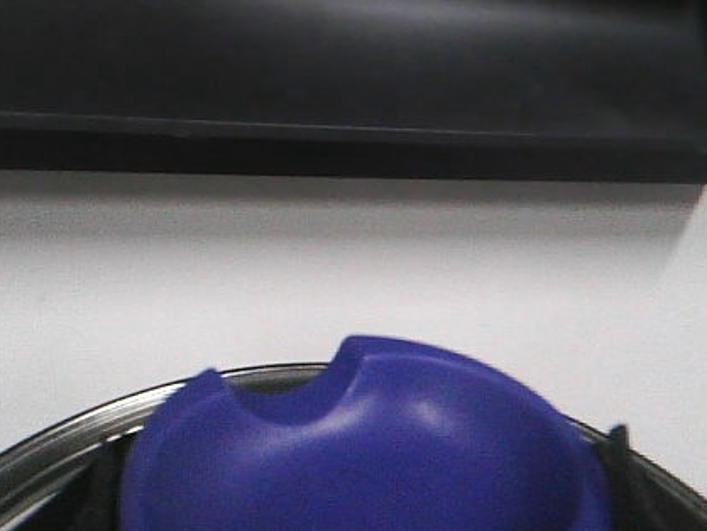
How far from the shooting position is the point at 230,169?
348 millimetres

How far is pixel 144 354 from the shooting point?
422mm

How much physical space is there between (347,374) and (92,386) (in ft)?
1.060

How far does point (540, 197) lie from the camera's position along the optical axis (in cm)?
46.1

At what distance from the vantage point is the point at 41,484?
179mm

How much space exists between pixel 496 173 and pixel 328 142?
0.083 meters

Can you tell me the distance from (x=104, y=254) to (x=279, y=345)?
0.331 feet

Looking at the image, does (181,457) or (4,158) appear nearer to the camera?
(181,457)

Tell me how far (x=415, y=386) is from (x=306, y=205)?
306 millimetres

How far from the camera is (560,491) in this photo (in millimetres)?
111

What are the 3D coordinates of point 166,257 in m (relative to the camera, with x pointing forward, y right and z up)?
(0.413, -0.092, 0.004)

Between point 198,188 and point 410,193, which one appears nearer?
point 198,188

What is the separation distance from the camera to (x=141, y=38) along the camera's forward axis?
0.341 meters

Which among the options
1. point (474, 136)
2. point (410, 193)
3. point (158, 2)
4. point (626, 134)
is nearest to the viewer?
point (158, 2)

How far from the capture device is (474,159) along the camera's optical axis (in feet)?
1.233

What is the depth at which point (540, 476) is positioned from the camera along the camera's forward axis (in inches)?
4.50

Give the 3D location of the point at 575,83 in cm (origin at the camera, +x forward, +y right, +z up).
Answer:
(40.1, 10.7, 8.8)

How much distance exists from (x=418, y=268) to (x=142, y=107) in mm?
179

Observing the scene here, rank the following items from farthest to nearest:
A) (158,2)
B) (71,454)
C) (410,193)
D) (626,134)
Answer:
(410,193) → (626,134) → (158,2) → (71,454)

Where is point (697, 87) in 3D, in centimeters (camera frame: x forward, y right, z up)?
(42.2, 17.5, 9.1)

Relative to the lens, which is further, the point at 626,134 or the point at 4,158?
the point at 626,134

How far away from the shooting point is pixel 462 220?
0.452m

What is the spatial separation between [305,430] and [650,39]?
1.189 ft
